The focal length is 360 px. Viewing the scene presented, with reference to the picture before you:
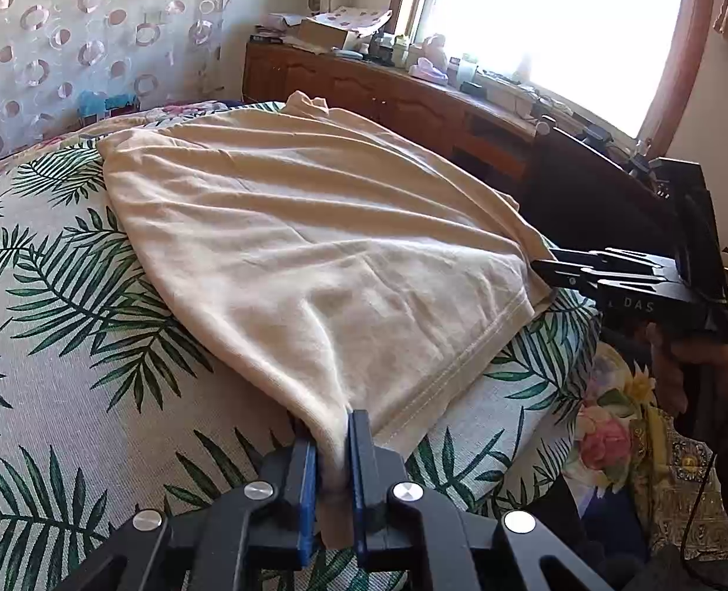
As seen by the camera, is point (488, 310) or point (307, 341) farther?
point (488, 310)

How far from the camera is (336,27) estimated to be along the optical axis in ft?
4.85

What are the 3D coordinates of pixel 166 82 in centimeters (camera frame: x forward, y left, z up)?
(158.1, 107.1, 125.5)

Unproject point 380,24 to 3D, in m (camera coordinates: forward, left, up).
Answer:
(1.570, -0.122, 1.478)

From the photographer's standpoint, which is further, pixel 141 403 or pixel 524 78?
pixel 524 78

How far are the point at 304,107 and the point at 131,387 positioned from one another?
37.4 centimetres

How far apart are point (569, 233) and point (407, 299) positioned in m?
0.72

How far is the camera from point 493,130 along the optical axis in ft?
3.94

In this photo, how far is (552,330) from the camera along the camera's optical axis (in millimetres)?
246

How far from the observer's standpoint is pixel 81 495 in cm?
9.3

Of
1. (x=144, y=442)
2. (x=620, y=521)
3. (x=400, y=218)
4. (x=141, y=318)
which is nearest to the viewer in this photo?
(x=144, y=442)

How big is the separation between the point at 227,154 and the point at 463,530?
0.29 m

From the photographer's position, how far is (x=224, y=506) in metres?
0.07

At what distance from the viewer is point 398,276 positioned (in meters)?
0.20

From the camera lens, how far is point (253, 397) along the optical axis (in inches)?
5.88

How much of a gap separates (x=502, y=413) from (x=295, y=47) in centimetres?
207.0

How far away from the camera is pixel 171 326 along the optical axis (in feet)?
0.54

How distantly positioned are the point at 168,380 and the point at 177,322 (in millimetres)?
35

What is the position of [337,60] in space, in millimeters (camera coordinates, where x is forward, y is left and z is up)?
(1487, 99, 1144)

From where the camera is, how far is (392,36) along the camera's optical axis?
158.3 centimetres

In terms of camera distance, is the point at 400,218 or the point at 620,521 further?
the point at 620,521

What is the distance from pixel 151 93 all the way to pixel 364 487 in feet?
7.34

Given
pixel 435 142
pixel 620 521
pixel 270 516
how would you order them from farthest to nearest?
pixel 435 142 → pixel 620 521 → pixel 270 516
